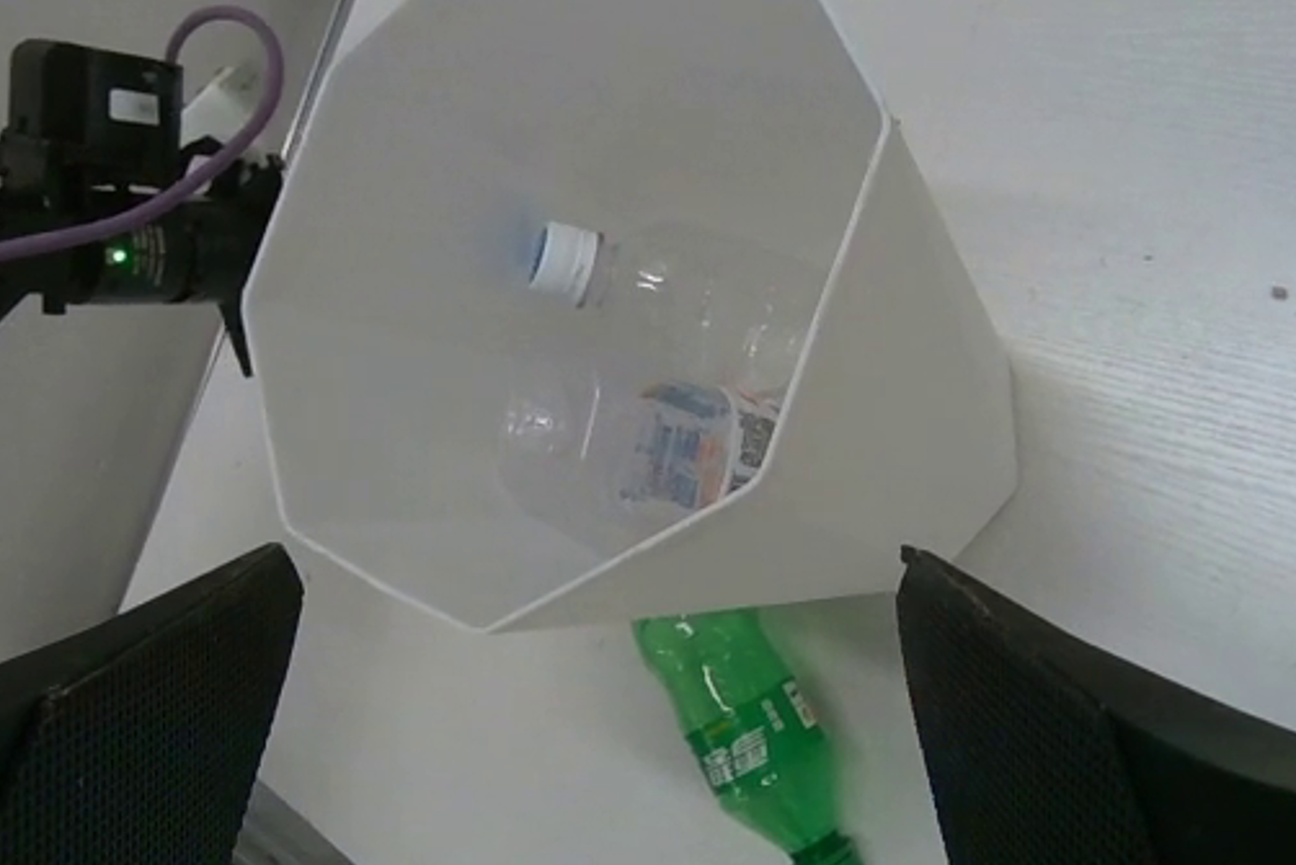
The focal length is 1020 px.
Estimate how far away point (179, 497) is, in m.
0.822
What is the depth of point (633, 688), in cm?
56.0
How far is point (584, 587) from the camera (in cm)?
24.8
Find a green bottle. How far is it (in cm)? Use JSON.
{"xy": [760, 747], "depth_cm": 45.6}
